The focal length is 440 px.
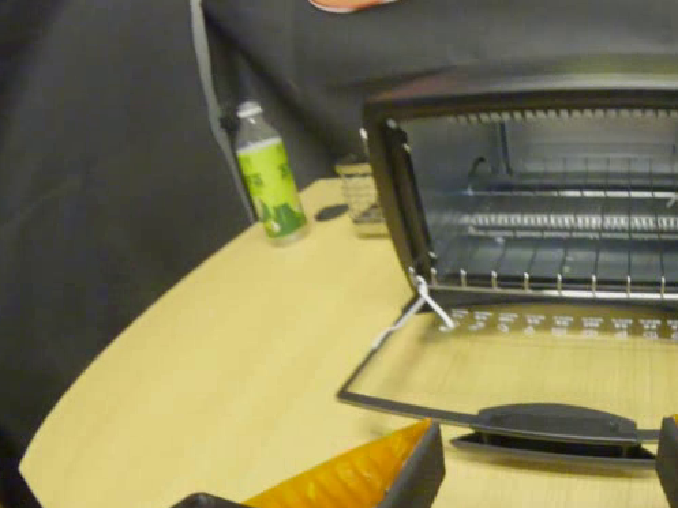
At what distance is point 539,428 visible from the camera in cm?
18.8

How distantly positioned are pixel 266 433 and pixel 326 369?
0.08m

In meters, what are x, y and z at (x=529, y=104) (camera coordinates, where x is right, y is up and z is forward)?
(0.102, 0.101, 0.222)

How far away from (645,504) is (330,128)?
78.0cm

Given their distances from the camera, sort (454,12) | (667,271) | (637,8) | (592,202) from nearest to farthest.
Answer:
(667,271), (592,202), (637,8), (454,12)

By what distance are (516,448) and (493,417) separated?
24mm

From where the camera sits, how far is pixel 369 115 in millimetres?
288

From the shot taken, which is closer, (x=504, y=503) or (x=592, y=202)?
(x=504, y=503)

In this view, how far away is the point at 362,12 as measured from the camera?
65.1 cm

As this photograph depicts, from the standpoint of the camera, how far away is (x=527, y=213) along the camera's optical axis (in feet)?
1.27

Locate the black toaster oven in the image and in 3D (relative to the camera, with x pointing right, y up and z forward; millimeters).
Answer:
[628, 181], at (295, 92, 380)

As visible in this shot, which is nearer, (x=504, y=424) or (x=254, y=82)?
(x=504, y=424)

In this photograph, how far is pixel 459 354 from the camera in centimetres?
31.0

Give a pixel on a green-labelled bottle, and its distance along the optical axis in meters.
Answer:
[268,177], 0.539 meters

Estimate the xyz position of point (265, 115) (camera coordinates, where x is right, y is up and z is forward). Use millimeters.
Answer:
(-180, 312, 864)

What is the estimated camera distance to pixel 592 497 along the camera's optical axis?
0.568 ft

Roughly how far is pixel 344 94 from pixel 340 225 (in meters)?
0.31

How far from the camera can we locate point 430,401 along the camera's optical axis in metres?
0.28

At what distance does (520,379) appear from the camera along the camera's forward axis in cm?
26.7

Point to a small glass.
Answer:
(360, 194)
